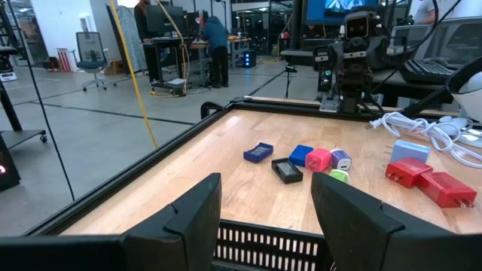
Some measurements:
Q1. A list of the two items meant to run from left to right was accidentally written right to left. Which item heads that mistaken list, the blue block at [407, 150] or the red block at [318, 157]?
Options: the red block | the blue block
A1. the blue block

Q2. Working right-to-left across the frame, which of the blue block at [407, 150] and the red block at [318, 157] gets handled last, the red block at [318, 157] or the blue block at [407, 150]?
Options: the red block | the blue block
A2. the red block

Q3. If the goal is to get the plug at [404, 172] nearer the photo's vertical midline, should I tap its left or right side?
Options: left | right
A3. right

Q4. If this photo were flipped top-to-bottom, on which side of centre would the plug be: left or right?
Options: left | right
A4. right

